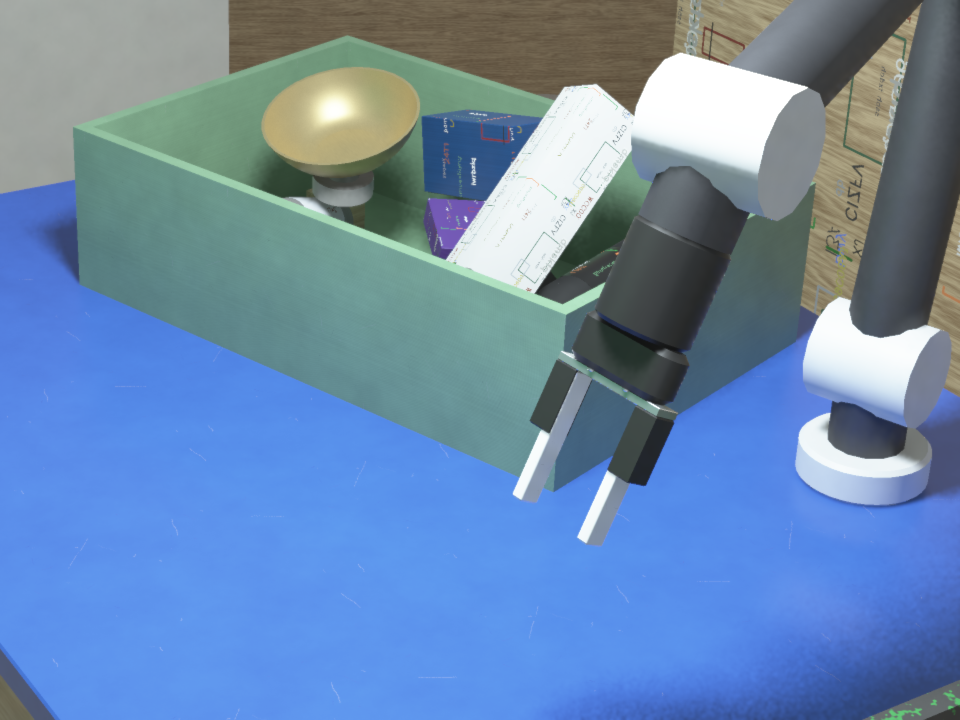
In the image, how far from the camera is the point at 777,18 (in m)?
1.470

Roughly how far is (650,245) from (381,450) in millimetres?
558

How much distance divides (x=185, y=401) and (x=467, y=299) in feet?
0.989

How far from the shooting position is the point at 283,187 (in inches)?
92.20

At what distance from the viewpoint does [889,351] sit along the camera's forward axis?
178.9 centimetres

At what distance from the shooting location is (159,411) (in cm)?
193.2

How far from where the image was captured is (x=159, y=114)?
2.153 m

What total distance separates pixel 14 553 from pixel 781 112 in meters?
0.739

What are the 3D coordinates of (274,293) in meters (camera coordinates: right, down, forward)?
(-0.190, -0.062, 1.978)

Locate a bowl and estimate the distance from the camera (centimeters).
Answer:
[341,121], 219.8 centimeters

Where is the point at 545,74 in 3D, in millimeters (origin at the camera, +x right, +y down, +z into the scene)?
(163, -710, 5315)

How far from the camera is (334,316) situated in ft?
6.354

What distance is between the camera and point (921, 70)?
1.745m

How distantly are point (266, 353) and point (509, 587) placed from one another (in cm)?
42.8

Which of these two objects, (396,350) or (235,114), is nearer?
(396,350)

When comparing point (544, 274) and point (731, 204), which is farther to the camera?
point (544, 274)

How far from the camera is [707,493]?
1847 millimetres
